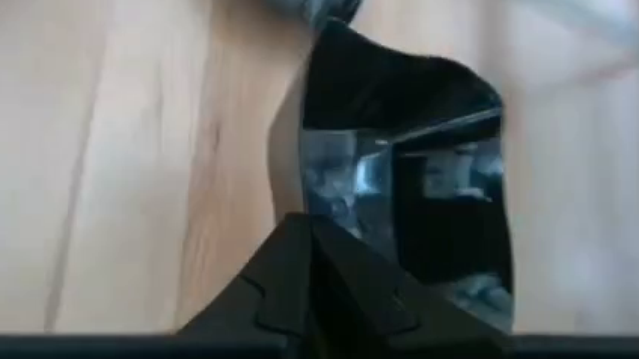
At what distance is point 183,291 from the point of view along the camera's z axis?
195mm

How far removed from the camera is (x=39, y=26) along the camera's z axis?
0.18m

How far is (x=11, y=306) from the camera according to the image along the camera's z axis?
6.37 inches

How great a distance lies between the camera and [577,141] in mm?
359

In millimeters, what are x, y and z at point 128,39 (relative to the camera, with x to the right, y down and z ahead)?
(-82, -60, 198)

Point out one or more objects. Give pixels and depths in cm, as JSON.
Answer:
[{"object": "square black plate", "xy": [413, 171], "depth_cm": 13.8}]

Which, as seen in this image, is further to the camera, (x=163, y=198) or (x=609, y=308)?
(x=609, y=308)

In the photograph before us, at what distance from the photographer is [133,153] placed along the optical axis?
7.58 inches

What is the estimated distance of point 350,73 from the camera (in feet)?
0.42

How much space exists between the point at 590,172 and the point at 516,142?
0.245 feet

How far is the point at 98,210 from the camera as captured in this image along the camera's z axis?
182 millimetres

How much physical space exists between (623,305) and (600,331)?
3.2 cm

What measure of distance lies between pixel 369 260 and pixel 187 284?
0.13 meters

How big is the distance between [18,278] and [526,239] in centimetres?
27.4

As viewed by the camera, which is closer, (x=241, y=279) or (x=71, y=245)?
(x=241, y=279)

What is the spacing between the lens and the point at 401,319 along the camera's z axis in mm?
64

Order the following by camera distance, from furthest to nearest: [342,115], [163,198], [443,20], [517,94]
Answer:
[517,94] > [443,20] > [163,198] > [342,115]

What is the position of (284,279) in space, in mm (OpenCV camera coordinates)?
(-6, 15, 74)
